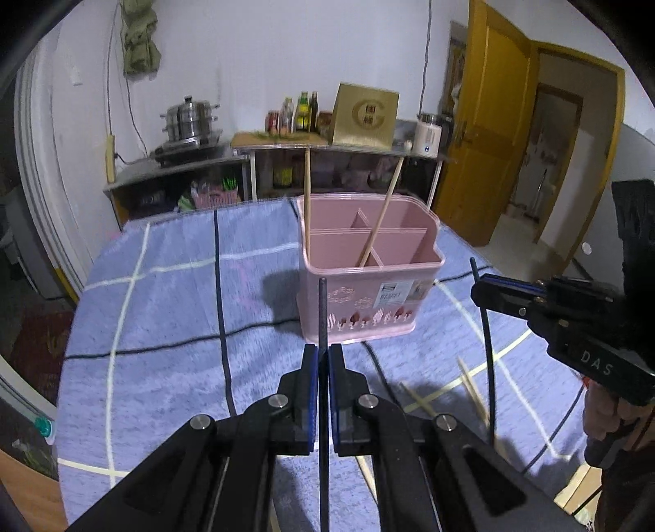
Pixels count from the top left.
pixel <289, 161> camera depth (inches): 51.8
pixel <420, 401>/the worktop seen at <172, 311> closer to camera: pixel <420, 401>
pixel <168, 110> depth (inches): 31.1
pixel <333, 132> vs pixel <346, 424> farther: pixel <333, 132>
distance from camera to pixel <159, 140> (inches): 42.4
the worktop seen at <172, 311> ↔ pixel <333, 132> distance (inches): 42.4
range to pixel <156, 145> (inches): 42.9
